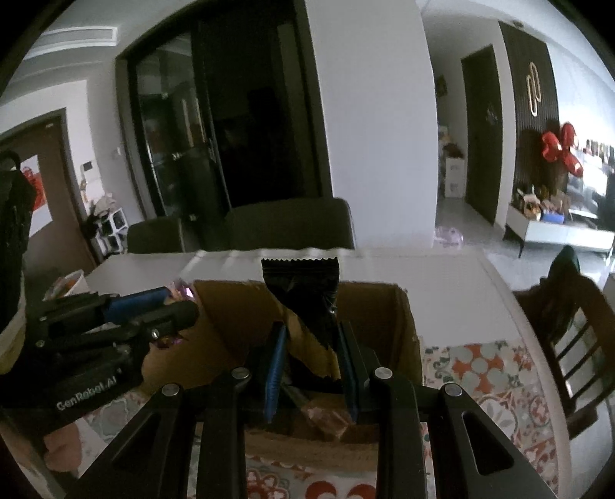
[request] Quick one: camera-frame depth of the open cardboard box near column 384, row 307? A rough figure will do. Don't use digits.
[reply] Twenty-two centimetres.
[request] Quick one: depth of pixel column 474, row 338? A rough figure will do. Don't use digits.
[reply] Twenty-nine centimetres.
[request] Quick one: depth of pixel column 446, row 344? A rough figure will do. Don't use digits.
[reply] Thirty centimetres.
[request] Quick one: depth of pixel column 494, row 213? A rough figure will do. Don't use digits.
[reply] Two hundred two centimetres.
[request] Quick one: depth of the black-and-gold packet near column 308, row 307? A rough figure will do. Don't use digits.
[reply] Eleven centimetres.
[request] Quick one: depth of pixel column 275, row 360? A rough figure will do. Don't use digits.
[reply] Nine centimetres.
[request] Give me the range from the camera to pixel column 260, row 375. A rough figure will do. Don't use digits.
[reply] Eight centimetres.
